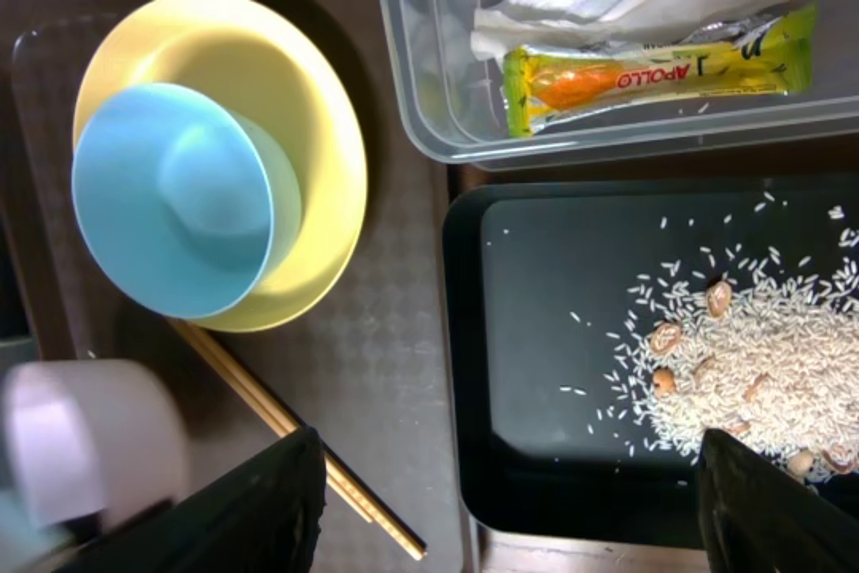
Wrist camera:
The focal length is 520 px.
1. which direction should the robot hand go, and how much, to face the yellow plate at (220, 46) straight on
Left: 0.161 m; up: 0.073 m
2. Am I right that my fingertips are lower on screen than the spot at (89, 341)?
Yes
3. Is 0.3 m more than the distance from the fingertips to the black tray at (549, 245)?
Yes
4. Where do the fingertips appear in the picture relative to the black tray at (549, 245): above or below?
Below
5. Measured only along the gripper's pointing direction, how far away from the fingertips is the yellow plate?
0.244 m
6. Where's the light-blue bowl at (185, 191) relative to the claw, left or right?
Left
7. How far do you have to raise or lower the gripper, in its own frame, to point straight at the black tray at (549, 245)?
Down: 0.027 m
